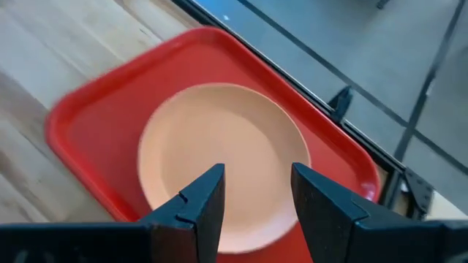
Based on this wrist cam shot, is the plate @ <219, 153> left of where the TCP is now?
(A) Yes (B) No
(A)

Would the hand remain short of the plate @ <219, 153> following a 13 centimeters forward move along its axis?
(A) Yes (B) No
(A)

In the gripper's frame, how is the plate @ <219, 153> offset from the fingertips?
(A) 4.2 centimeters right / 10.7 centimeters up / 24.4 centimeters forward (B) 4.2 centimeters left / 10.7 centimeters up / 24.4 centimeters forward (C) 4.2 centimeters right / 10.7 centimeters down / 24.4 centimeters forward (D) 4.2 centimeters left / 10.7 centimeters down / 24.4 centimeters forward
(D)

